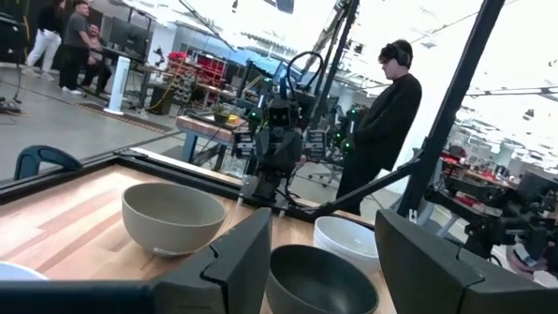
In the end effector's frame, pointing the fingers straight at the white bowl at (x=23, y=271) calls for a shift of 241mm to the left and 108mm down.
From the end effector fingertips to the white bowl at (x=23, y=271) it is 286mm.
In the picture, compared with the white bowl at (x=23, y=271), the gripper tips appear higher.
